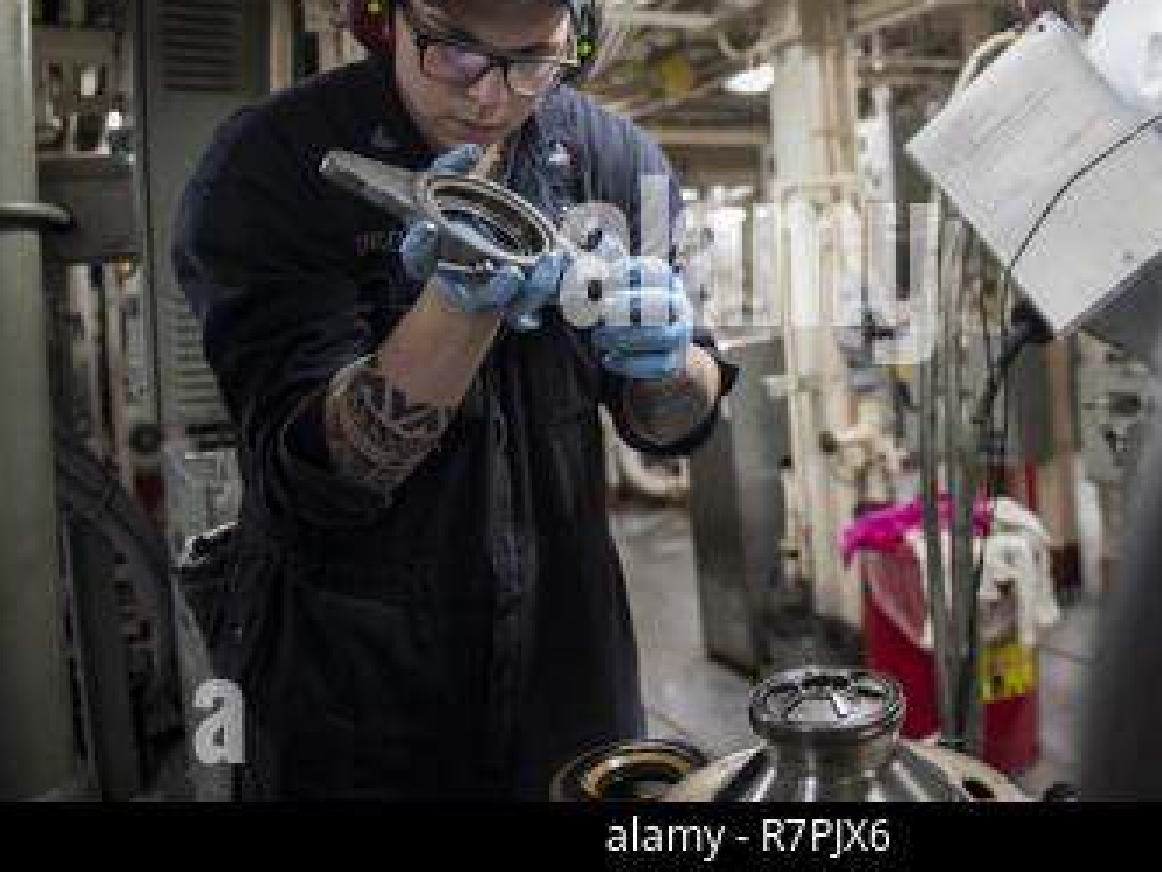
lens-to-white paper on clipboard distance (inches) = 44.7
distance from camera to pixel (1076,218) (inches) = 44.1
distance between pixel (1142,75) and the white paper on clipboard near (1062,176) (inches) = 5.6
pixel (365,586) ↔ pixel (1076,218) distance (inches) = 30.4
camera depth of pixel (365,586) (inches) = 40.7
